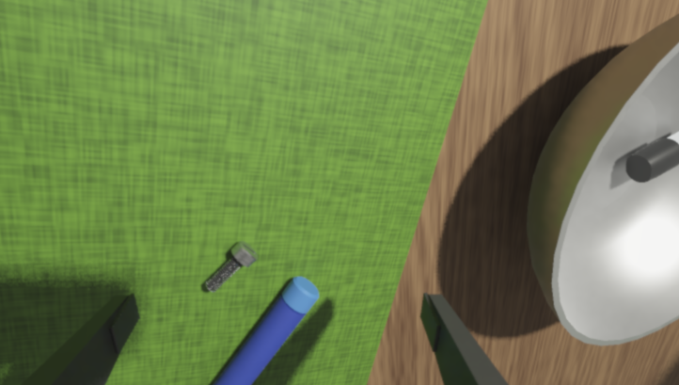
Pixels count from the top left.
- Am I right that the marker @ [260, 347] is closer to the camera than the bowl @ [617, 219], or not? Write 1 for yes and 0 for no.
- 1
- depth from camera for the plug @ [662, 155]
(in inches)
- About 7.6 in from the camera.
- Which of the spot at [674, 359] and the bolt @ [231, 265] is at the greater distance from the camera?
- The spot at [674, 359] is further away.
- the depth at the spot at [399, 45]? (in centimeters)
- It's 13.7 cm away.
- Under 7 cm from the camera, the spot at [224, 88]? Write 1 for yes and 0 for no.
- 0
